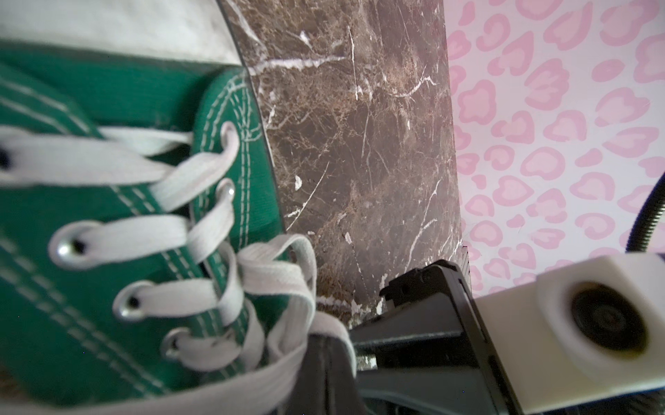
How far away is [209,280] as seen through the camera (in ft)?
0.210

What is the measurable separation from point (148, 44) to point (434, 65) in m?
0.471

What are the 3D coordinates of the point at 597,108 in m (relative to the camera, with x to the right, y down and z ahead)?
(0.522, -0.176, 0.442)

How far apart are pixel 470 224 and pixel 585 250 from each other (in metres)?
0.226

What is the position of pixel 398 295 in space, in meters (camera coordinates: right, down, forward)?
(0.056, 0.061, 0.172)

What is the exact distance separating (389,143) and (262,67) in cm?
16.8

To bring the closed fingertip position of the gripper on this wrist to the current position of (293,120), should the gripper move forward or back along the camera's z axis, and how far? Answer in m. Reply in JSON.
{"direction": "forward", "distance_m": 0.052}

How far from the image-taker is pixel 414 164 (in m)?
0.316

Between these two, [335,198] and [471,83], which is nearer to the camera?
[335,198]

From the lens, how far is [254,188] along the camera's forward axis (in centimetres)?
9.0

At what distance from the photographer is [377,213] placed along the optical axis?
0.233 m

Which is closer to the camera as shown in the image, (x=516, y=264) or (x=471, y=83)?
(x=471, y=83)

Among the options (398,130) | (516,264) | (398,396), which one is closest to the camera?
(398,396)

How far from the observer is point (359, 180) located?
0.206 m

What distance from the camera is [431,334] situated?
11.4 centimetres

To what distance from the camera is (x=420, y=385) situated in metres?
0.100

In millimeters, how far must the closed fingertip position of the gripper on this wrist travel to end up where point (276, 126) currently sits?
107

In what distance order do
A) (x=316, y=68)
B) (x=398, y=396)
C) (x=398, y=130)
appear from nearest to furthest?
(x=398, y=396), (x=316, y=68), (x=398, y=130)

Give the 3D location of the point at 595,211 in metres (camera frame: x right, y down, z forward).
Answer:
(0.579, 0.009, 0.494)

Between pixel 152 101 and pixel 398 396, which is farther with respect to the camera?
pixel 398 396

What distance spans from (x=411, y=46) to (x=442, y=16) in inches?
9.48

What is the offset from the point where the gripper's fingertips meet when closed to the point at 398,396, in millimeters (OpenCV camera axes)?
(32, 23, 2)

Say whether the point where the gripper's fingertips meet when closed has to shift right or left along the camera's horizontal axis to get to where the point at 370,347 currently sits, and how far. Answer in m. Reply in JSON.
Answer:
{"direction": "right", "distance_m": 0.023}

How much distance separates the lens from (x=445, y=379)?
10.3 centimetres

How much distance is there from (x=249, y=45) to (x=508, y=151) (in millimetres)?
630

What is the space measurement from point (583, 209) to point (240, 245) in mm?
726

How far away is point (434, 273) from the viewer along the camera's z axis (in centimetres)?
14.2
